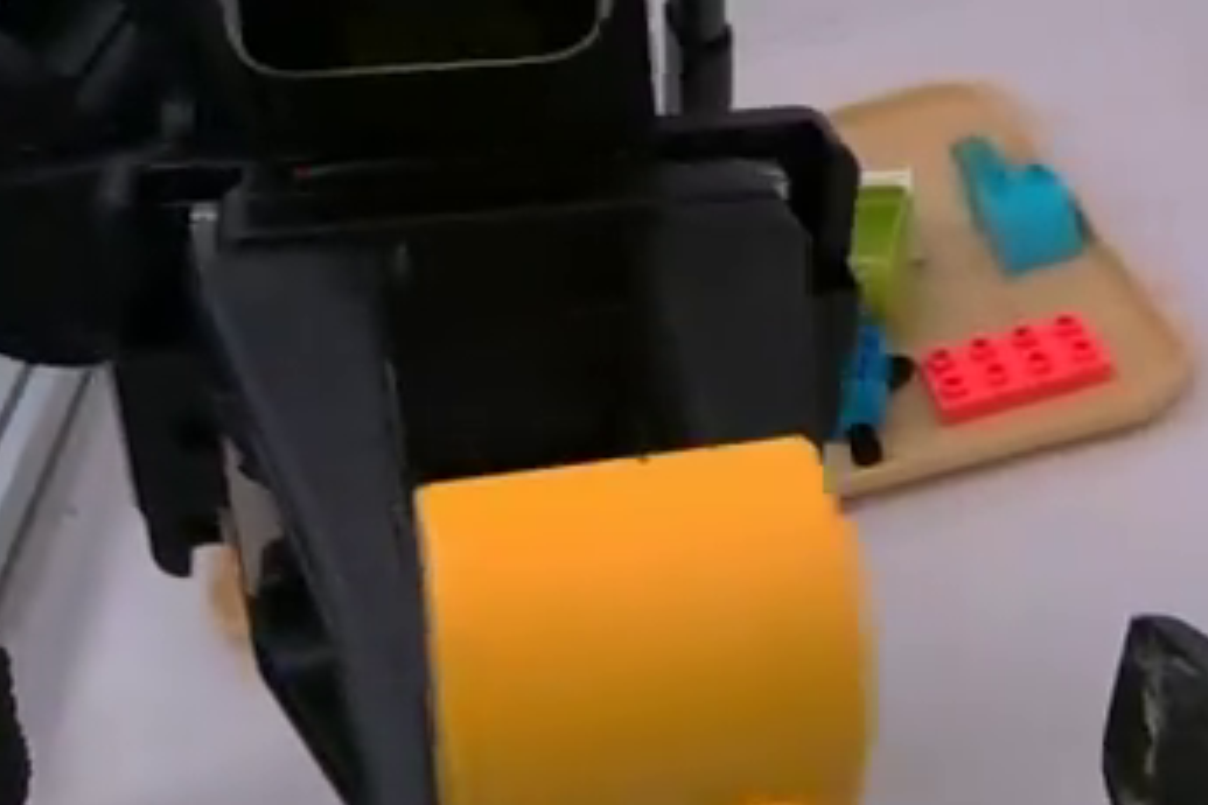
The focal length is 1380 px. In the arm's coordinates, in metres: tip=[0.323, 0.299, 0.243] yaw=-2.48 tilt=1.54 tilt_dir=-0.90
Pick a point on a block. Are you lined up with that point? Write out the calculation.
Block: at (653, 694)
Where the gripper would land if lowered straight down: (557, 704)
Offset right in the picture ≈ 0.007 m
Offset up in the picture ≈ 0.001 m
Picture right, in the arm's axes = (cos(yaw), sin(yaw)) = (cos(-2.48), sin(-2.48)) = (-0.789, -0.614)
Picture up, in the arm's axes = (-sin(yaw), cos(yaw)) = (0.614, -0.789)
Move = offset right × picture right + offset up × picture up = 0.007 × (-0.789, -0.614) + 0.001 × (0.614, -0.789) = (-0.005, -0.005) m
Target = tip + move = (0.323, 0.299) + (-0.005, -0.005) = (0.318, 0.294) m
Length of the move = √((-0.005)² + (-0.005)²) = 0.007 m
Lined up (within 0.02 m)? 0.007 < 0.02, so yes
